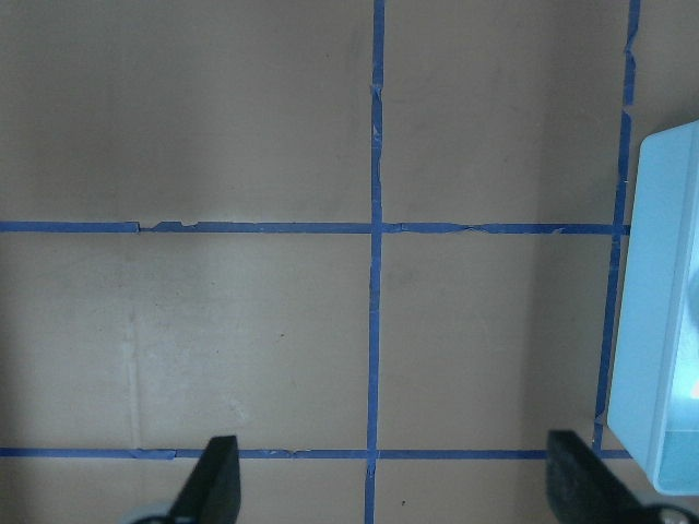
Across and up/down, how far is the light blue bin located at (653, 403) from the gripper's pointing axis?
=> The gripper should go 0.249 m to the right and 0.095 m down.
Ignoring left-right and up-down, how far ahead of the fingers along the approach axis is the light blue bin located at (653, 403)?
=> Approximately 0.271 m.
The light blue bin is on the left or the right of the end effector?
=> It's right for the light blue bin.
